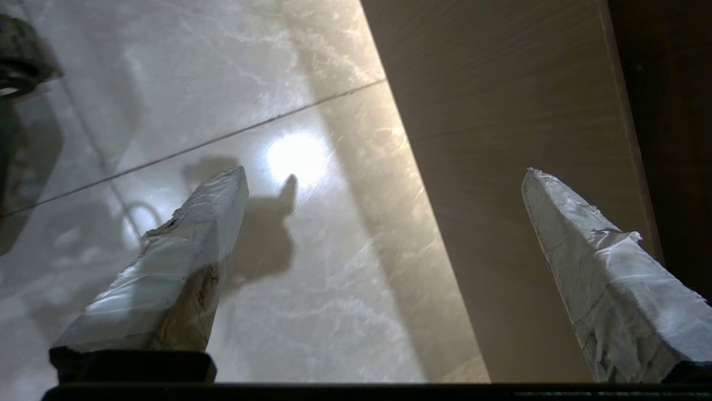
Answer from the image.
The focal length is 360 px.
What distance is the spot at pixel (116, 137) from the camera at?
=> Around 51.6 centimeters
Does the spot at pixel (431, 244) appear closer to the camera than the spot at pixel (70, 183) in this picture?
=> No
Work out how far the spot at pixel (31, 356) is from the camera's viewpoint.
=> Around 52.9 centimeters
